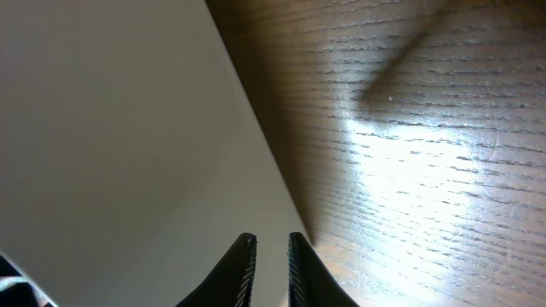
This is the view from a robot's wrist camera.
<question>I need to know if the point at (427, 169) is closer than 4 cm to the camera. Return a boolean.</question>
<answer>false</answer>
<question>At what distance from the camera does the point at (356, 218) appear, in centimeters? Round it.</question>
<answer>approximately 14 cm</answer>
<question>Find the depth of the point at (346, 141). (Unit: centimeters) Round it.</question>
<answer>approximately 12 cm</answer>
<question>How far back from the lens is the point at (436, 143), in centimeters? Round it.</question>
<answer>approximately 10 cm</answer>
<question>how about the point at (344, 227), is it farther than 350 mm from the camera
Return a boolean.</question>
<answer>false</answer>
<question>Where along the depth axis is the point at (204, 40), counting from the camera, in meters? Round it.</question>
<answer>approximately 0.12 m</answer>
